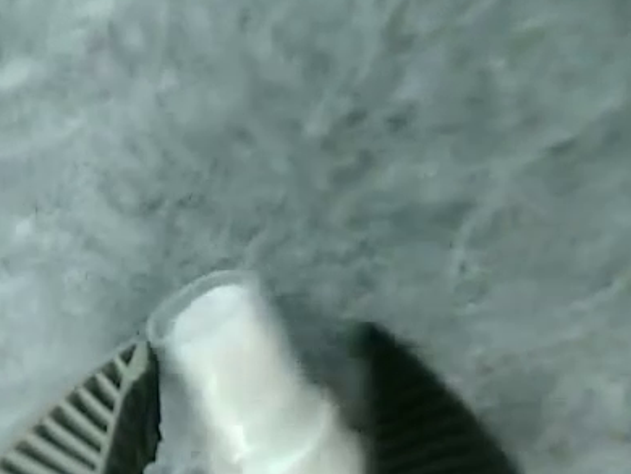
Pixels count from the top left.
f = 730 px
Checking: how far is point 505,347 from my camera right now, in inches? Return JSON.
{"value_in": 5.1}
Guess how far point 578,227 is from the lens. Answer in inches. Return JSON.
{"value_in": 4.9}
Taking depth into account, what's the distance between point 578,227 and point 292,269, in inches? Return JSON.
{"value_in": 1.8}
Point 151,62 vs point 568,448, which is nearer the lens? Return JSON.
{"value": "point 151,62"}
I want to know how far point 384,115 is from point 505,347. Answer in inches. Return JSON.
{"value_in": 1.8}
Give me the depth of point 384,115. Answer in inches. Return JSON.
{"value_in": 4.4}
